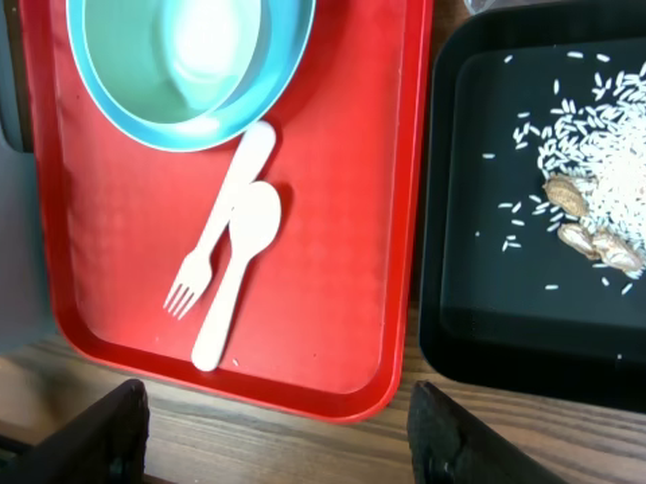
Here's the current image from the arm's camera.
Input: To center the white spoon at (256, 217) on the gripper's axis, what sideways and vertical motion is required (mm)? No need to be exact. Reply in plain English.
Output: Move the gripper 15 mm to the left and 36 mm down.
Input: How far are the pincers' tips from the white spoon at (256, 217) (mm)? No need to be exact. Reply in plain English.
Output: Approximately 206 mm.
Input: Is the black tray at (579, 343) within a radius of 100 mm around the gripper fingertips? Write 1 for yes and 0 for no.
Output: 0
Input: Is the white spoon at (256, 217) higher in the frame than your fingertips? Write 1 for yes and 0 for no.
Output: 1.
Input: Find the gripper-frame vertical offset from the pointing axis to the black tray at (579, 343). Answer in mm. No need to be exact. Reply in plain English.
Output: For the arm to point straight at the black tray at (579, 343), its up/down shift in the gripper's frame is 82 mm down.
